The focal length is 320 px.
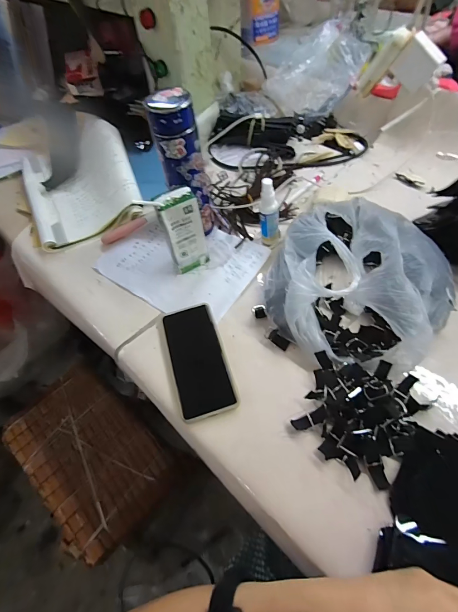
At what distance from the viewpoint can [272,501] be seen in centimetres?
35.4

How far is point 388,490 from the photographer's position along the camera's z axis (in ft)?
1.114

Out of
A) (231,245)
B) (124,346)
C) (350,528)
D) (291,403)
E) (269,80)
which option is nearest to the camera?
(350,528)

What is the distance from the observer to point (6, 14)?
759 mm

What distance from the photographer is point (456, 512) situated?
0.311m

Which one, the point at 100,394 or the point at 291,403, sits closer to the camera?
the point at 291,403

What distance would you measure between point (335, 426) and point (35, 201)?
66.7 cm

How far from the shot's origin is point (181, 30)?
1.886 feet

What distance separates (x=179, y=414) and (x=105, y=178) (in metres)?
0.475

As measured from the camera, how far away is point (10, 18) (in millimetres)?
770

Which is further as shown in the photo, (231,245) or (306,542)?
(231,245)

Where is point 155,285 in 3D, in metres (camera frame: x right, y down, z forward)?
(-0.120, -0.033, 0.530)

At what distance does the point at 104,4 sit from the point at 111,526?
942 millimetres

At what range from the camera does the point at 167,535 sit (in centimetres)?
87.1

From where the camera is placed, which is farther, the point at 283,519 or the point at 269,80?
the point at 269,80

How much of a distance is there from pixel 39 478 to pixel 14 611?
56.7cm

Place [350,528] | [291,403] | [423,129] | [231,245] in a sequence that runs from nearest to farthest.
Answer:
[350,528] → [291,403] → [231,245] → [423,129]

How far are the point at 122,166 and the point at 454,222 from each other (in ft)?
1.874

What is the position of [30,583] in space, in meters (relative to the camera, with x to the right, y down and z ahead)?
(-0.524, 0.734, 0.862)

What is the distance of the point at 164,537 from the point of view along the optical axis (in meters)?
0.867

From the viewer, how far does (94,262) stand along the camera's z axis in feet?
1.854

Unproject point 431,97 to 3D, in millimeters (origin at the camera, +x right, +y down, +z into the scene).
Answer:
(377, -388, 585)

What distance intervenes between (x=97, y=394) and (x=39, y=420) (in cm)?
12.4
